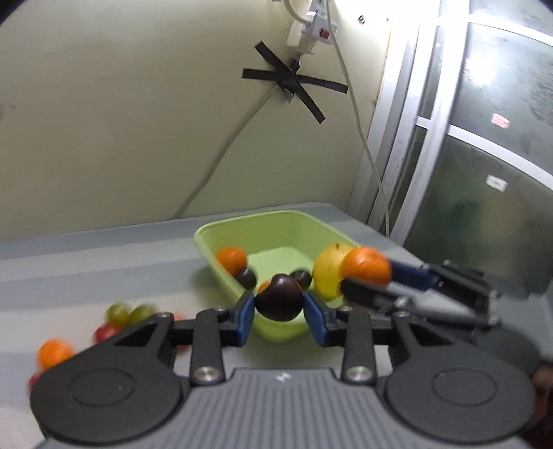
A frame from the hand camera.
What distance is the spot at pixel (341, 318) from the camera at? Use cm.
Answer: approximately 11 centimetres
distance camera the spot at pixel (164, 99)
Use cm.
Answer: approximately 32 centimetres
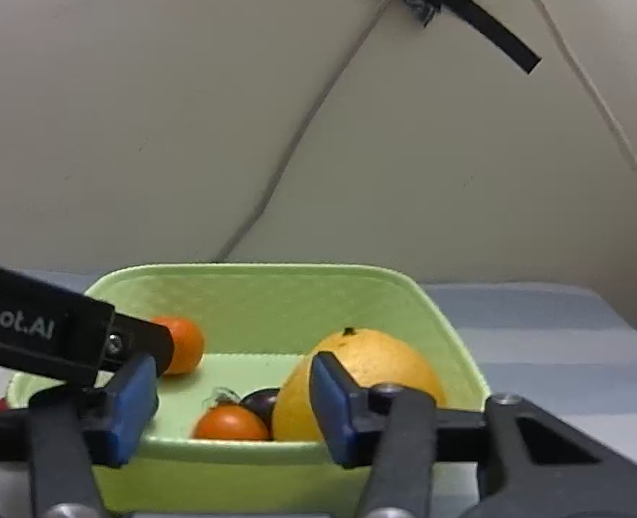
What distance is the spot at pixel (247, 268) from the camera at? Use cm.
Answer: approximately 32 centimetres
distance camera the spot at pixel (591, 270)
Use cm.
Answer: approximately 46 centimetres
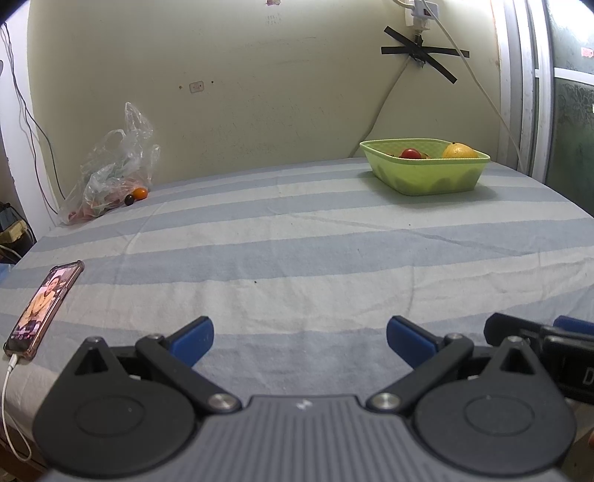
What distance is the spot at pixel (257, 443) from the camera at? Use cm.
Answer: approximately 4 centimetres
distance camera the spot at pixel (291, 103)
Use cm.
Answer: approximately 55 centimetres
